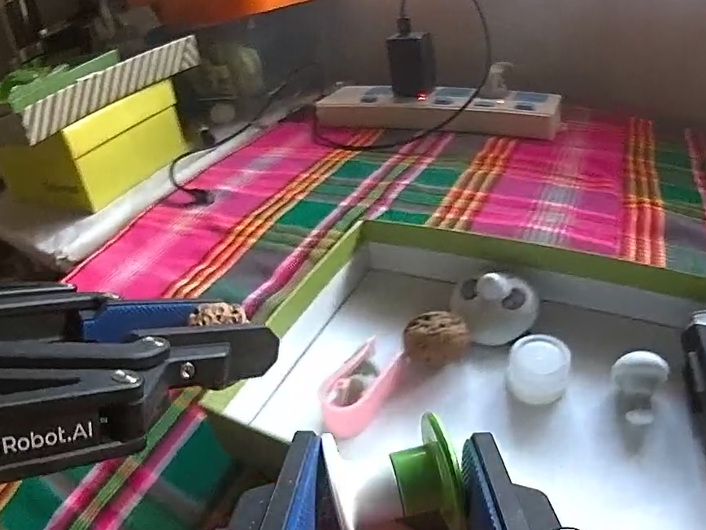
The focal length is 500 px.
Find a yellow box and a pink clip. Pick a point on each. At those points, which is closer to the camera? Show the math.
Yellow box: pixel (108, 151), depth ~ 43.2 cm
Pink clip: pixel (357, 390), depth ~ 21.4 cm
Depths: 21.4 < 43.2
Closer: pink clip
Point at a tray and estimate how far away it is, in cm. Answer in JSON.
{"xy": [646, 492], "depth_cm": 17.0}
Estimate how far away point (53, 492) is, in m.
0.199
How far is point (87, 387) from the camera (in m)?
0.095
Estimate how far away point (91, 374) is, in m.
0.100
